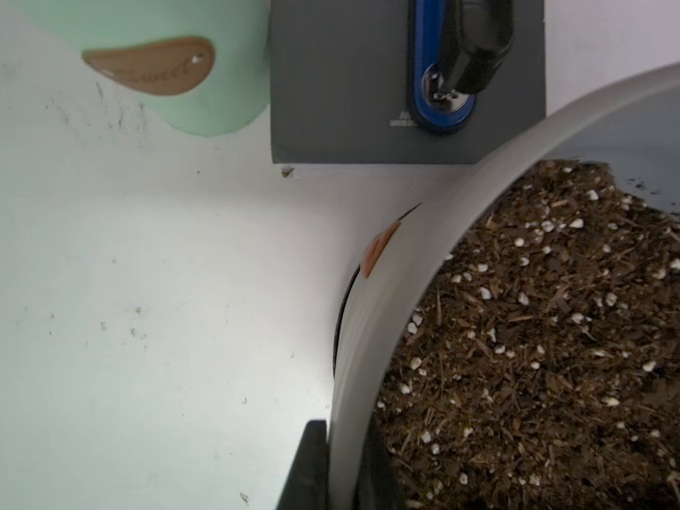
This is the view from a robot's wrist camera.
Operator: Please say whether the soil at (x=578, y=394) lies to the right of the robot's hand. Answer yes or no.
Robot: yes
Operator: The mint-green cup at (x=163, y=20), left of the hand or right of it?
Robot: left
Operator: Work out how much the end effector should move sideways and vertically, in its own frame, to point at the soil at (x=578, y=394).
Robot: right 95 millimetres; down 23 millimetres
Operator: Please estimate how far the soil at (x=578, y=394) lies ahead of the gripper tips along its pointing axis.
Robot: 33 millimetres
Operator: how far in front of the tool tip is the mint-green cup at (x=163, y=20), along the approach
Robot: 94 millimetres
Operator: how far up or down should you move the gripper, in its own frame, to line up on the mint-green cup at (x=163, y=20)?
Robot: up 104 millimetres
